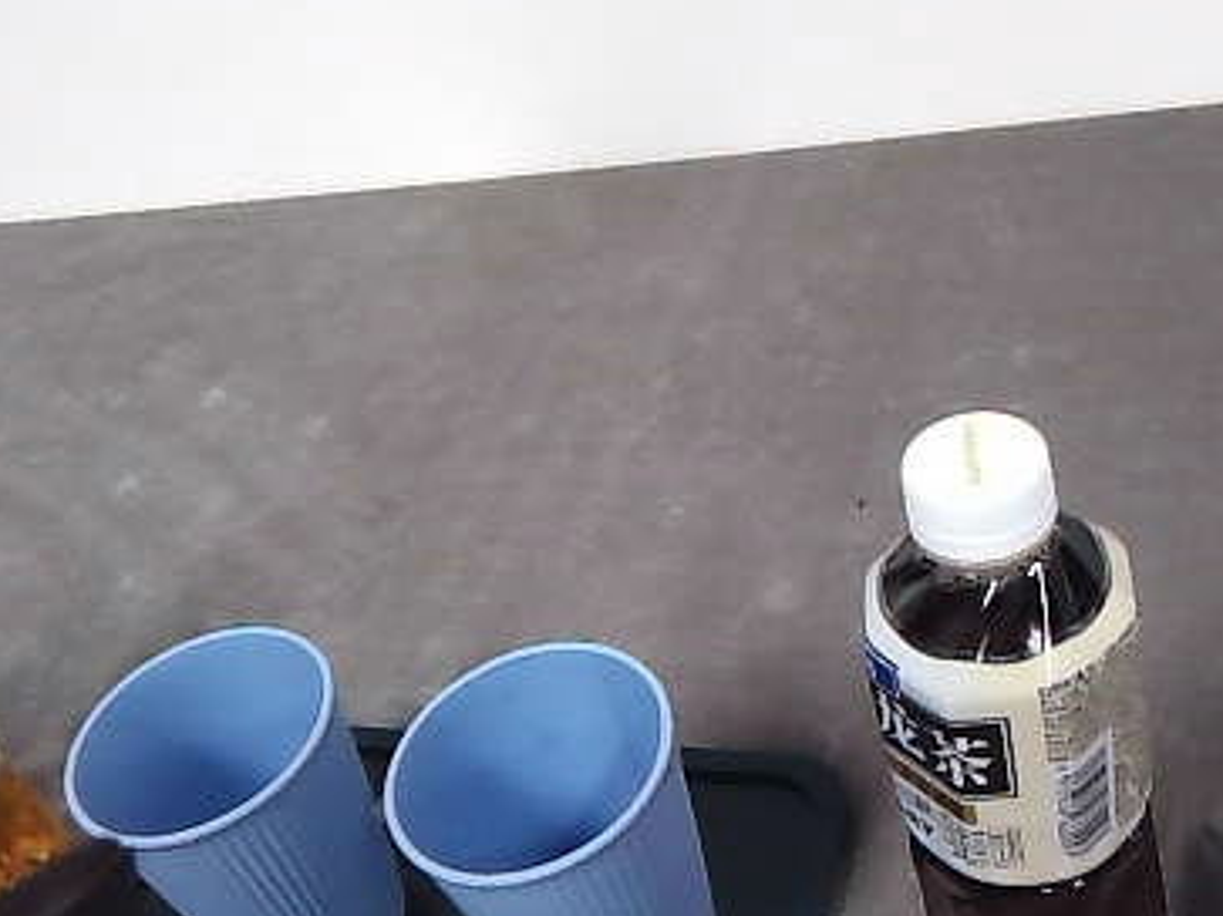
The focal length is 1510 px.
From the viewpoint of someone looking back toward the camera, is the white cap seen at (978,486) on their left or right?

left

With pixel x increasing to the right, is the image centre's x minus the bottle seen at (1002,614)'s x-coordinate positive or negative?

negative

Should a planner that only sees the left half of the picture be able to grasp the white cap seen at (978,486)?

no

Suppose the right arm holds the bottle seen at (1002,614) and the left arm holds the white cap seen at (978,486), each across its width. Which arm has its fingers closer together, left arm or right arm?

left arm

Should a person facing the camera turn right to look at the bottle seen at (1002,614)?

no

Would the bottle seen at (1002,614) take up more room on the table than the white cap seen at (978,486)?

yes

